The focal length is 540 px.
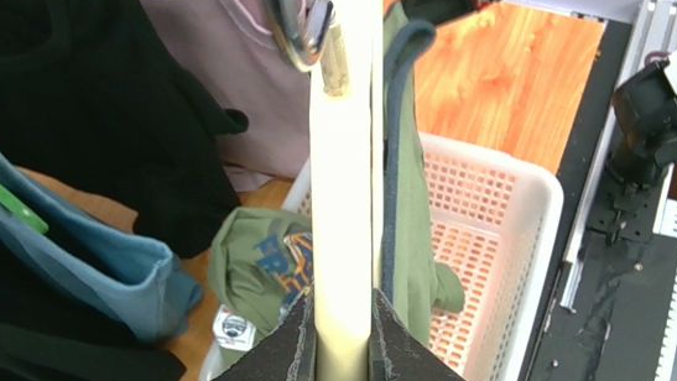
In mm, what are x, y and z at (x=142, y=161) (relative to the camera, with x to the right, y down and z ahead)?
(-209, -30, 580)

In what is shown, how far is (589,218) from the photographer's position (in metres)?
0.620

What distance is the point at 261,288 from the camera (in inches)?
18.60

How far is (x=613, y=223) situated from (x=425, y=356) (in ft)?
1.975

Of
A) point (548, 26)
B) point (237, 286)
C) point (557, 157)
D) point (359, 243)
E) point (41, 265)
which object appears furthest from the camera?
point (548, 26)

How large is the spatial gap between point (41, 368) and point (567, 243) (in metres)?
0.541

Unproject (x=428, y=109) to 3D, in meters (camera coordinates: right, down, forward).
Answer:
(0.124, -0.110, 0.741)

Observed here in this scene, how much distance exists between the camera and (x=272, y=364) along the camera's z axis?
0.088 m

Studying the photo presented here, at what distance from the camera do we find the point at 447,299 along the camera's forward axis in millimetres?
560

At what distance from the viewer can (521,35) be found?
79.4cm

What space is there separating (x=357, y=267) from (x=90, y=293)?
1.027ft

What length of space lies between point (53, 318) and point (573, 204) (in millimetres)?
561

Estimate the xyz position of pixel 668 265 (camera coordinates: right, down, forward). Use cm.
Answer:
(36.9, 8.3, 58.0)

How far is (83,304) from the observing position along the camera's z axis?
41.6cm

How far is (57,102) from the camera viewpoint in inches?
17.58

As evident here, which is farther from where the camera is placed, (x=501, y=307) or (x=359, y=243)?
(x=501, y=307)

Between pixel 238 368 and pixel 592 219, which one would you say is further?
pixel 592 219

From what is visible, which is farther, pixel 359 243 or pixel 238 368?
pixel 359 243

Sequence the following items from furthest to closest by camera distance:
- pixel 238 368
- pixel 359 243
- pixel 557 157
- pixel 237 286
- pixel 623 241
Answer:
pixel 557 157 → pixel 623 241 → pixel 237 286 → pixel 359 243 → pixel 238 368

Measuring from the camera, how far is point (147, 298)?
37.8 centimetres

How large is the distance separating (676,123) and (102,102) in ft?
1.749

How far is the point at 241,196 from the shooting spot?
700mm

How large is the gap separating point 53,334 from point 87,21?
0.214 meters
